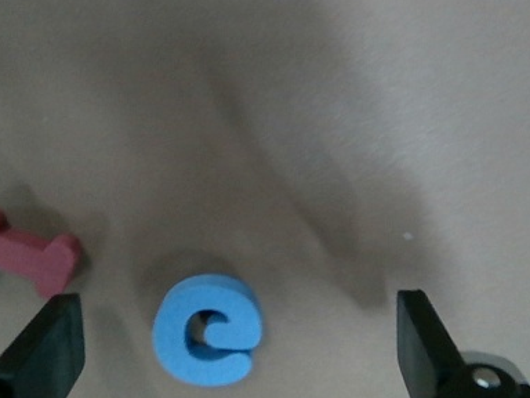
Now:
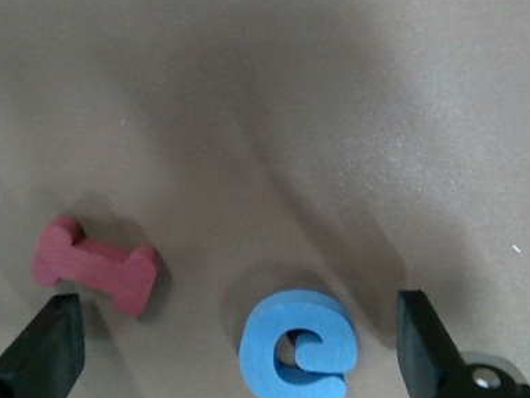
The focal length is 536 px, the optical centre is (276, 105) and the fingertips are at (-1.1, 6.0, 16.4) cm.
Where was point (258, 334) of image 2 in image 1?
[170, 315]
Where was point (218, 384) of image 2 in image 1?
[131, 361]
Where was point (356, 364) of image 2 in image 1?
[261, 341]
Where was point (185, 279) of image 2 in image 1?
[103, 264]
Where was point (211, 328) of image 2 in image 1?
[126, 308]
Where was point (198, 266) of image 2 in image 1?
[116, 251]
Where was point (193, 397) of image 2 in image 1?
[111, 373]
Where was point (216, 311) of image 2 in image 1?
[131, 293]
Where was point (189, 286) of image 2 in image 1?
[106, 270]
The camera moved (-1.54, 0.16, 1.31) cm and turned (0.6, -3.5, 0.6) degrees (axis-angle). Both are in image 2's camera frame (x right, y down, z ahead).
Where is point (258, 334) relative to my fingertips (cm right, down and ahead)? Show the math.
Same point in image 1: (170, 315)
Lens distortion: small
Without the rotation = (170, 315) rotated by (-0.6, 3.5, -0.6) degrees = (206, 320)
Parallax in x = 206 - 258 = -52 px
Pixels from centre = 206 - 276 = -70 px
Depth = (focal length · move right - pixels from centre · move ahead) / parallax = (536 · (-1.54) - (-70) · 1.31) / (-52) = (-825.44 - (-91.7)) / (-52) = -733.74 / (-52) = 14.1 cm
Right of the camera = (x - centre x) · depth / focal length = (258 - 276) · 14.1 / 536 = -0.5 cm
Down from the camera = (y - centre y) · depth / focal length = (334 - 105) · 14.1 / 536 = 6.0 cm
Offset = (right, down, depth) - fingertips = (-0.5, 6.0, 14.1) - (-1.1, 6.0, 16.4) = (0.6, 0.0, -2.3) cm
Between the fingers? yes
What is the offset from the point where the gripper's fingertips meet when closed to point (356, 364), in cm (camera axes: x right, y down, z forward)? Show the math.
Same point in image 1: (261, 341)
Lens distortion: small
Without the rotation = (261, 341) rotated by (-0.6, 3.5, -0.6) degrees = (296, 348)
Parallax in x = 296 - 356 = -60 px
Pixels from centre = 296 - 276 = 20 px
Depth = (focal length · move right - pixels from centre · move ahead) / parallax = (536 · (-1.54) - 20 · 1.31) / (-60) = (-825.44 - 26.2) / (-60) = -851.64 / (-60) = 14.2 cm
Right of the camera = (x - centre x) · depth / focal length = (356 - 276) · 14.2 / 536 = 2.1 cm
Down from the camera = (y - centre y) · depth / focal length = (364 - 105) · 14.2 / 536 = 6.9 cm
Offset = (right, down, depth) - fingertips = (2.1, 6.9, 14.2) - (-1.1, 6.0, 16.4) = (3.2, 0.9, -2.2) cm
Between the fingers? maybe
